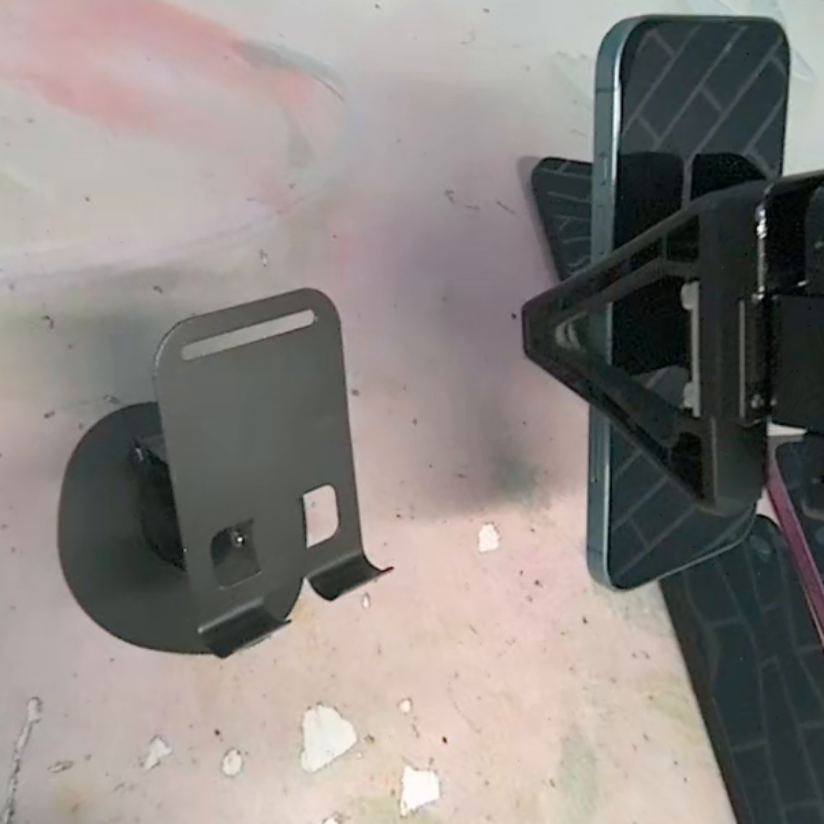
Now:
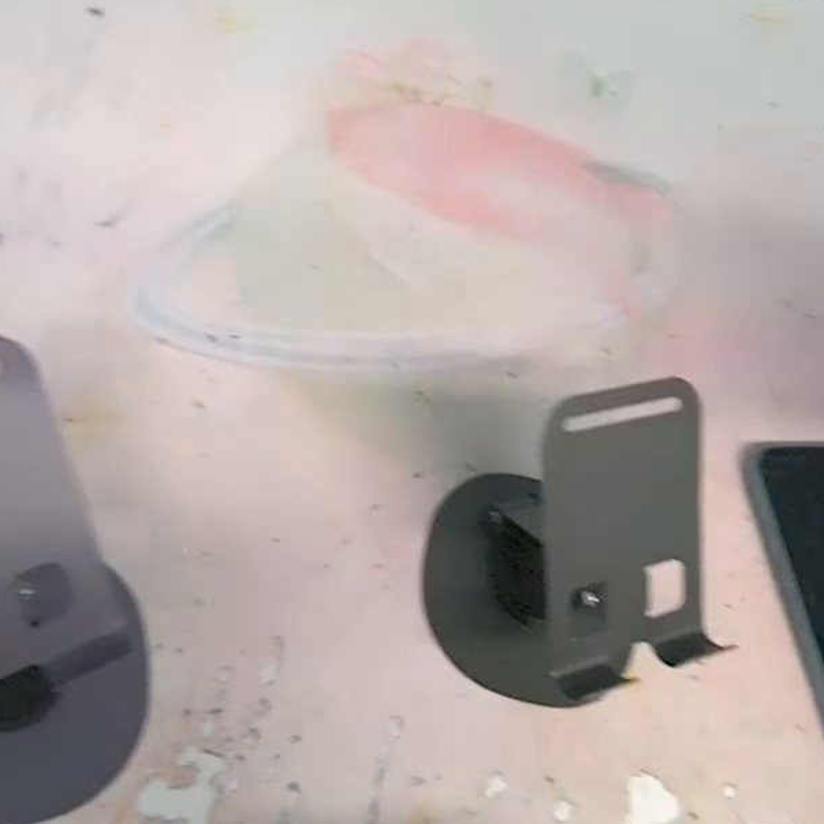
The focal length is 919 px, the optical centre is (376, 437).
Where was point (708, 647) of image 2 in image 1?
[367, 572]
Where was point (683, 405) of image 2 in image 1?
[319, 318]
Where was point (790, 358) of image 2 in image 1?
[454, 253]
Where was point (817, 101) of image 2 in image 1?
out of view
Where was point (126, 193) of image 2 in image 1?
out of view
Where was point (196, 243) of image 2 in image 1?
out of view
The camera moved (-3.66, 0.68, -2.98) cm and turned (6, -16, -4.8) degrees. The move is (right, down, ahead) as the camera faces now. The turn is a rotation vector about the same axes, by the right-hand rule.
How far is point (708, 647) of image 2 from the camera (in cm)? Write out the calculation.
In image 1: (367, 572)
Lens distortion: small, but non-square pixels can throw off triangulation
Depth ≈ 29.1 cm
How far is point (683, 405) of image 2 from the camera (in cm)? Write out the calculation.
In image 1: (319, 318)
Lens distortion: small
Corrected for the turn = (319, 318) rotated by (-6, 16, 4.8) degrees = (585, 420)
Disparity in x = 585 - 683 = -98 px
Pixels from centre = 585 - 376 = 209 px
Depth = (focal length × move right - pixels from centre × move ahead) / disparity = (919 × (-3.66) - 209 × (-2.98)) / (-98) = (-3363.54 - (-622.82)) / (-98) = -2740.72 / (-98) = 28.0 cm
